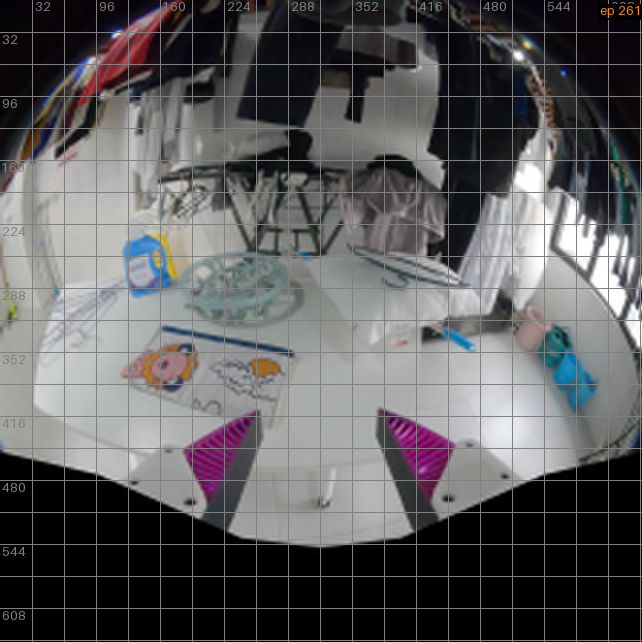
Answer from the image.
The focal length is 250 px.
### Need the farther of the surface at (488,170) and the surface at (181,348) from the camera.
the surface at (488,170)

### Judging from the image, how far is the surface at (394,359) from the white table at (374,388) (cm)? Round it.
11 cm

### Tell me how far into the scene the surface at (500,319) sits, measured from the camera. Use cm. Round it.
220 cm

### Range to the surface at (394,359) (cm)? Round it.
58 cm

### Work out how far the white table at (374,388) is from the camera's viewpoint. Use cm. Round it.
50 cm

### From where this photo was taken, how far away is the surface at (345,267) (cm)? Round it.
67 cm

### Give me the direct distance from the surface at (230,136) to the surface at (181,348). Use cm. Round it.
150 cm

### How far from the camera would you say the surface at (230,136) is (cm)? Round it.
123 cm

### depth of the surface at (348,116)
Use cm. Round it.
95 cm

